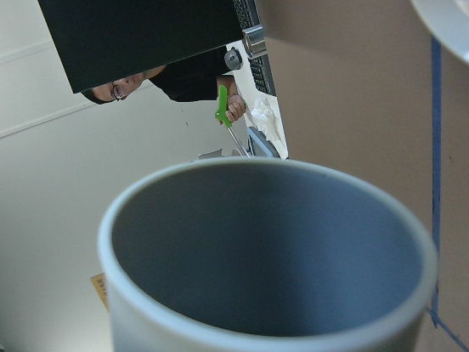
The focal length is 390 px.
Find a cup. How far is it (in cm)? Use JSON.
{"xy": [239, 254], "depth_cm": 15.5}
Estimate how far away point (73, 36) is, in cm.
65.9
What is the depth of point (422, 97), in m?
0.36
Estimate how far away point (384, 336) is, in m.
0.10
